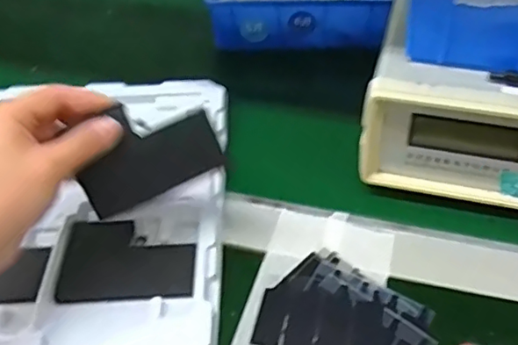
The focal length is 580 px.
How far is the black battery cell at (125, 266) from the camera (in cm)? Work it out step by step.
Endpoints: (62, 262), (195, 259)
Actual size: about 9.4 cm
Apparent size = sqrt((195 - 62)^2 + (262 - 259)^2) = 133 px
Depth = focal length * actual size / apparent size = 580 * 9.4 / 133 = 41.0 cm
